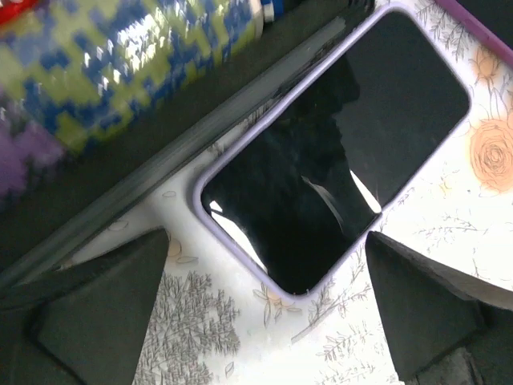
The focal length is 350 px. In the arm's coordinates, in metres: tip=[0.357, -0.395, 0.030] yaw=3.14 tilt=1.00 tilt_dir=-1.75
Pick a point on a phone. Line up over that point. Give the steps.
Phone: at (292, 192)
Where the gripper would land: (260, 239)
Error right in the image ≈ 0.015 m
Error up in the image ≈ 0.022 m
Image right, in the arm's axes = (cos(yaw), sin(yaw)) = (cos(3.14), sin(3.14)) = (-1.000, 0.002)
Image up, in the arm's axes = (-sin(yaw), cos(yaw)) = (-0.002, -1.000)
Move = error right * image right + error up * image up = 0.015 * (-1.000, 0.002) + 0.022 * (-0.002, -1.000) = (-0.015, -0.022) m
New position = tip + move = (0.357, -0.395) + (-0.015, -0.022) = (0.342, -0.417) m
Distance to move = sqrt((-0.015)^2 + (-0.022)^2) = 0.027 m
Lined up to begin with (within 0.02 m)? 0.027 >= 0.02, so no
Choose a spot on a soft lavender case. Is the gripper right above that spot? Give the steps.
Soft lavender case: at (272, 115)
Where the gripper would land: (260, 239)
Error right in the image ≈ 0.005 m
Error up in the image ≈ 0.057 m
Image right, in the arm's axes = (cos(yaw), sin(yaw)) = (cos(3.14), sin(3.14)) = (-1.000, 0.002)
Image up, in the arm's axes = (-sin(yaw), cos(yaw)) = (-0.002, -1.000)
Move = error right * image right + error up * image up = 0.005 * (-1.000, 0.002) + 0.057 * (-0.002, -1.000) = (-0.005, -0.057) m
New position = tip + move = (0.357, -0.395) + (-0.005, -0.057) = (0.352, -0.452) m
Distance to move = sqrt((-0.005)^2 + (-0.057)^2) = 0.057 m
Lined up (within 0.02 m)? 0.057 >= 0.02, so no
